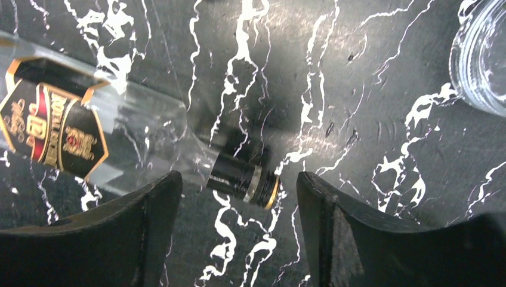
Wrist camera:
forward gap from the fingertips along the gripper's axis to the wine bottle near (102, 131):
2.6 centimeters
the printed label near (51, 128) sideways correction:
11.5 centimeters left
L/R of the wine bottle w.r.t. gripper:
Left
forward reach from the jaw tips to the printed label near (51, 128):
2.8 centimeters
